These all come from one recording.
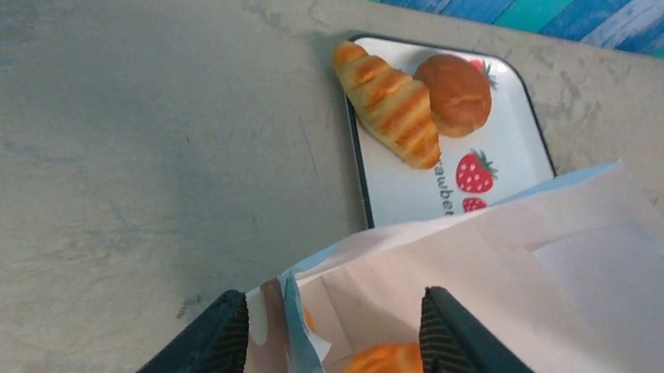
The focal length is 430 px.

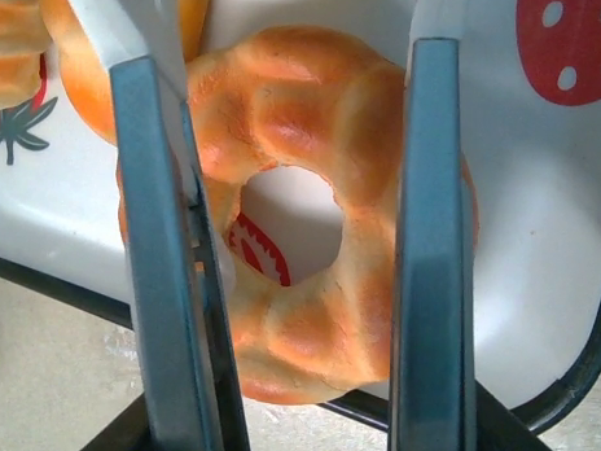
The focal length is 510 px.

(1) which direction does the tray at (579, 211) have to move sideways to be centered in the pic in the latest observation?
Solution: left
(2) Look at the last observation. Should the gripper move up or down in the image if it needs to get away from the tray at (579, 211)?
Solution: down
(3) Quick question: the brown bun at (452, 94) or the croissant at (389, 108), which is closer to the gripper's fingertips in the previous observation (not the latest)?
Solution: the croissant
